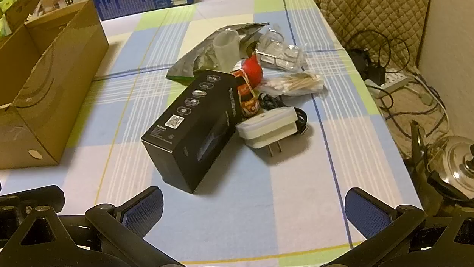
Which horizontal direction in the frame leads the cardboard box @ (16, 117) to the steel kettle?
Right
Which horizontal direction in the frame leads the steel kettle to the black box @ (184, 142)?
Left
Toward the cardboard box @ (16, 117), does the steel kettle need to move up or down in the image?
Up
The steel kettle is fixed. To meet it, should the cardboard box @ (16, 117) go farther from the camera or closer to the camera? Reply with one of those two words.
Farther
Camera-relative depth: does the black box @ (184, 142) move closer or farther to get to the steel kettle?
Farther
